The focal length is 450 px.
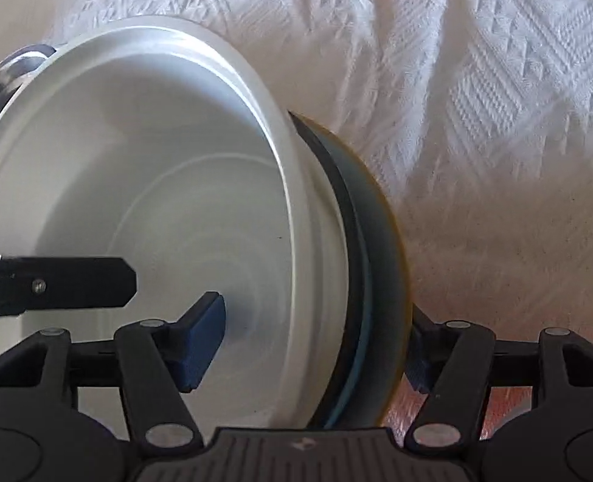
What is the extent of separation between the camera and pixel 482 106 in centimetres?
19.7

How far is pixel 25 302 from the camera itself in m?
0.124

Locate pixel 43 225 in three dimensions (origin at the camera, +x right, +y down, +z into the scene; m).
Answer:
(-0.088, -0.003, 0.140)

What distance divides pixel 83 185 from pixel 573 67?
0.735 ft

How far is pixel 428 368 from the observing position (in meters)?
0.091

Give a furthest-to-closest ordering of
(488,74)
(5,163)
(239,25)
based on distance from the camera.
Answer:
(239,25) > (488,74) > (5,163)

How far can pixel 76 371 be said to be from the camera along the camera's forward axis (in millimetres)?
79

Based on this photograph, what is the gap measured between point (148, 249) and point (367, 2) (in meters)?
0.190

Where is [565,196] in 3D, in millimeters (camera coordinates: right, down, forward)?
(117, -17, 171)

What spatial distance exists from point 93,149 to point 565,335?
14.3cm

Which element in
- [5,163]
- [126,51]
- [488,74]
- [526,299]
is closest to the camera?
[126,51]

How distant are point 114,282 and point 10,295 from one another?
0.118ft

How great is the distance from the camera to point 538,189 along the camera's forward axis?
0.177 m

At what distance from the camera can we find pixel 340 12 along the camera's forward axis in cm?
24.4

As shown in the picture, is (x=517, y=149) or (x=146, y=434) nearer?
(x=146, y=434)

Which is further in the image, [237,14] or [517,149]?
[237,14]

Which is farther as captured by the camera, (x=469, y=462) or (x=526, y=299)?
(x=526, y=299)

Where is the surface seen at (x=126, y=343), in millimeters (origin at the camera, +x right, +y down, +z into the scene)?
(-34, 21, 84)

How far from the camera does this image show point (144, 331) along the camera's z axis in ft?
0.299

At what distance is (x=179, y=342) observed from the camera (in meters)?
0.096

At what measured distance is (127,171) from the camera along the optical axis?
0.142m

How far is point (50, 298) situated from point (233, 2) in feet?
0.803

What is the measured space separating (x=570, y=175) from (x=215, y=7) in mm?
254
